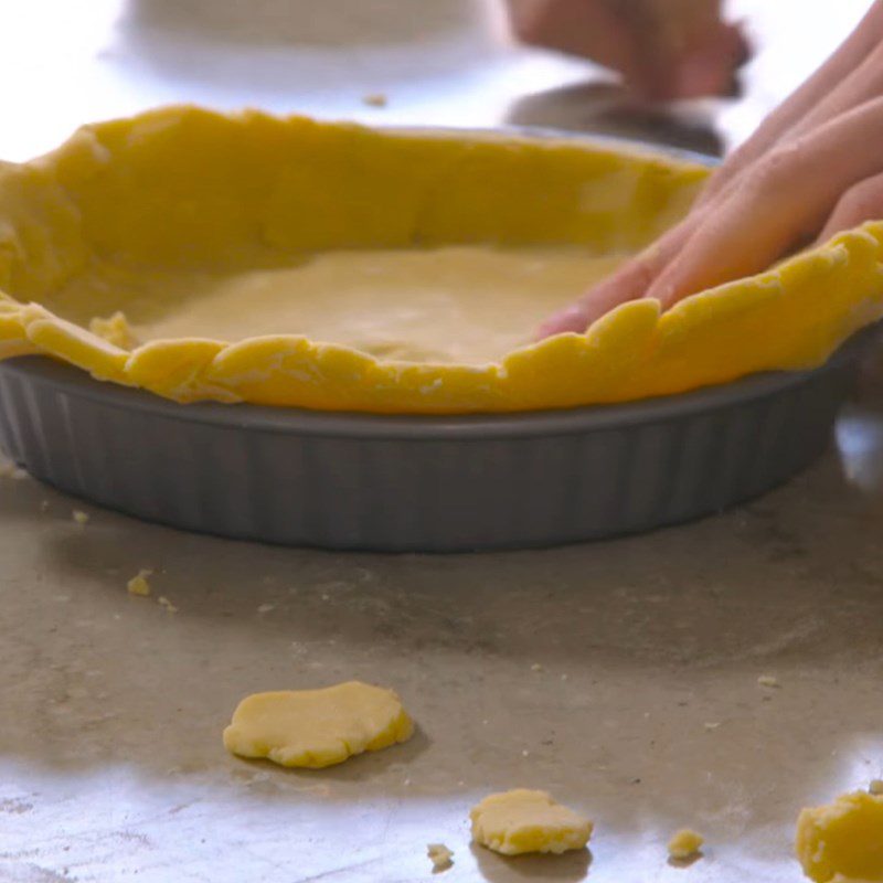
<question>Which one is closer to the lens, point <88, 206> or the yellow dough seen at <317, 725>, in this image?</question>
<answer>the yellow dough seen at <317, 725></answer>
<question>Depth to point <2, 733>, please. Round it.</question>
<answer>27 inches</answer>
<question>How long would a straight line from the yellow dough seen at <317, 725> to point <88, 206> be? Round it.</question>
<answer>12 inches</answer>
